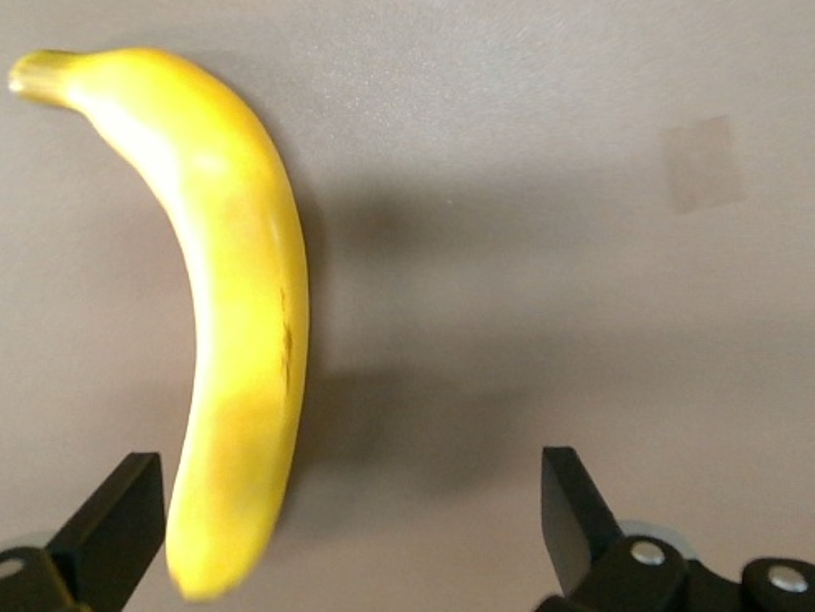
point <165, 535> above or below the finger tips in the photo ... below
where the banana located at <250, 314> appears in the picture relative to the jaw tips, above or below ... above
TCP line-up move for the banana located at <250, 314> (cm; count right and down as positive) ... -3.3, -3.2
